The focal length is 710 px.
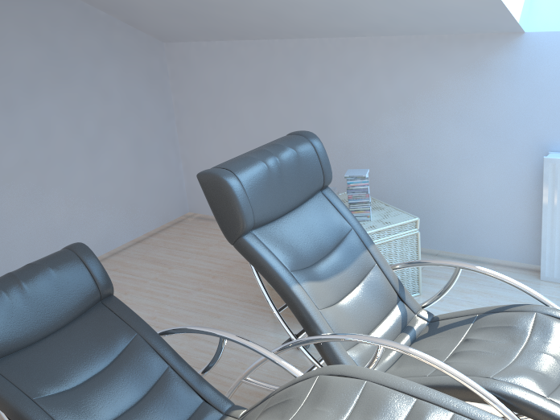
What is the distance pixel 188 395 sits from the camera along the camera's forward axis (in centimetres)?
285

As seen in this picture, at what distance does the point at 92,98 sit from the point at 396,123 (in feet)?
7.28

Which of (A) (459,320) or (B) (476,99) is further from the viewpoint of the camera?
(B) (476,99)

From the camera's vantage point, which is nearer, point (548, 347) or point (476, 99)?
point (548, 347)

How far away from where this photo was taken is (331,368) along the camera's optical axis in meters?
2.48

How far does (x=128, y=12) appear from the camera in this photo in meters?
5.15

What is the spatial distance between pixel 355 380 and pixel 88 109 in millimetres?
3569

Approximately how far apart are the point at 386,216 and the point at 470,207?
71 centimetres

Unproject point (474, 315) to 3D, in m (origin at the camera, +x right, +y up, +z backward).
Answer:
(0.86, -0.47, -3.16)

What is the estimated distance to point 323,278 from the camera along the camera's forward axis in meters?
3.12

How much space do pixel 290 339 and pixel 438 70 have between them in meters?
2.29

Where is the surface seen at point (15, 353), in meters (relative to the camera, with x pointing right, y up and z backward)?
(-1.02, -0.56, -2.75)

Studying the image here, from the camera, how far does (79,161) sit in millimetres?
5223

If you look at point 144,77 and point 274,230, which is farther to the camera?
point 144,77

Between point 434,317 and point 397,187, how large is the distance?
5.83 feet

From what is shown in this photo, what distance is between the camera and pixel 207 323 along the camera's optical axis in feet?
14.3

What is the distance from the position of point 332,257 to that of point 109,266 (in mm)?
2618

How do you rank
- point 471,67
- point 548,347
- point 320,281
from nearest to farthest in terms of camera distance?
point 548,347
point 320,281
point 471,67

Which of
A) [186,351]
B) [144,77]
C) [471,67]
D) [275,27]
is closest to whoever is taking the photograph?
[186,351]

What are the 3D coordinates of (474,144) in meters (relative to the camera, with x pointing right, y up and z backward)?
(1.24, 0.42, -4.55)

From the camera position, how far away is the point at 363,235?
3.39m

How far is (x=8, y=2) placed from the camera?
4616mm

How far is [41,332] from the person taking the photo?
2847 mm
